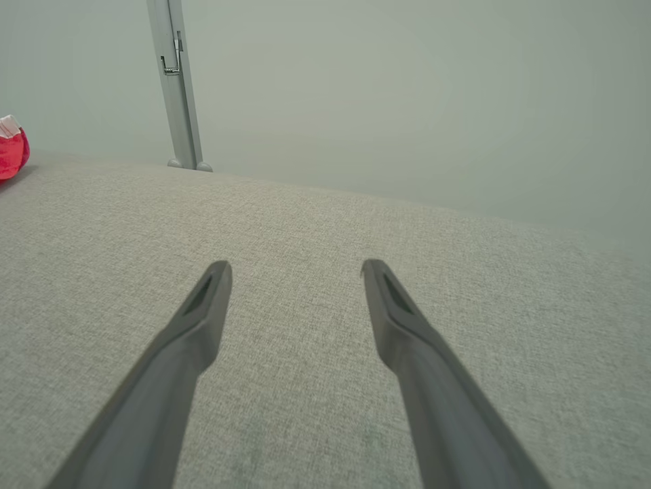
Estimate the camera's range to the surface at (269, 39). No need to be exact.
Its depth is about 54 cm.
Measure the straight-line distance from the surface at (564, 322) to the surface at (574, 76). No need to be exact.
I'd say 44 cm.
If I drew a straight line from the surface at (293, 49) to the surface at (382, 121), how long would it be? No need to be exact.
Estimated: 19 cm.
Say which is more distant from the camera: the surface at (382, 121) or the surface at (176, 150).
the surface at (176, 150)
